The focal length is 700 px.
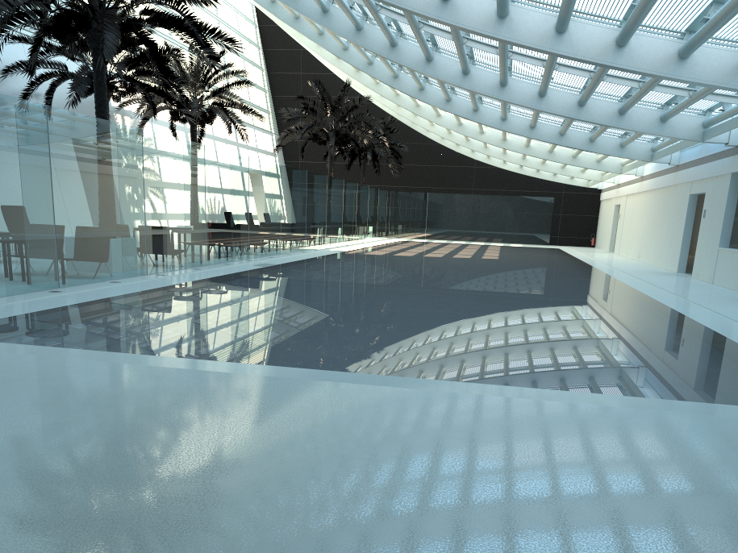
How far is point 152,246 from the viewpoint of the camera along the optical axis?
1398 centimetres

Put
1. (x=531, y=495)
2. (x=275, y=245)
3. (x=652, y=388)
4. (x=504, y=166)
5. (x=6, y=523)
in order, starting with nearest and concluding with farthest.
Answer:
1. (x=6, y=523)
2. (x=531, y=495)
3. (x=652, y=388)
4. (x=275, y=245)
5. (x=504, y=166)

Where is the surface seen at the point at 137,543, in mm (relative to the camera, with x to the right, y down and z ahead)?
(-927, 1055, 2655)

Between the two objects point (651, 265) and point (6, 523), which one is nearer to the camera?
point (6, 523)

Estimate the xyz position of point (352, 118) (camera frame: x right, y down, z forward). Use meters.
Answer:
(-0.72, -6.78, 32.54)

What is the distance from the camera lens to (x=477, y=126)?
3029 cm

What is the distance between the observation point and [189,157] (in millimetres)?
15553

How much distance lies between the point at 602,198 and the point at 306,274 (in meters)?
28.7

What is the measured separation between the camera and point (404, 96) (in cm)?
3075

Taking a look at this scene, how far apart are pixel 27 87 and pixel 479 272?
13.8 m

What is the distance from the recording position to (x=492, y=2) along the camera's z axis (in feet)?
40.3

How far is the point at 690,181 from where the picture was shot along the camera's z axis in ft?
70.9

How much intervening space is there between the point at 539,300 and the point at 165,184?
7631 mm

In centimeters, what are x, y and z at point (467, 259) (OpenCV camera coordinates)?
(334, -53, 2449)

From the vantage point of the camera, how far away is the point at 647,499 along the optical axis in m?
3.39

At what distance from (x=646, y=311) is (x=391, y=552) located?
33.4 ft

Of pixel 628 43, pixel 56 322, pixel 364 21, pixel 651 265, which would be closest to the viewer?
pixel 56 322

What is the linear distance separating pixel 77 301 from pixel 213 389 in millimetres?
5559

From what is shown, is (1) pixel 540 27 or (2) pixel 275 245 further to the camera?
(2) pixel 275 245

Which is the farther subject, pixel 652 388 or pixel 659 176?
pixel 659 176

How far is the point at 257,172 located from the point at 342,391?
49.9 feet

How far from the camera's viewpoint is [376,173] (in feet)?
140

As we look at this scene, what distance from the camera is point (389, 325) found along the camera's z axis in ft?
29.7
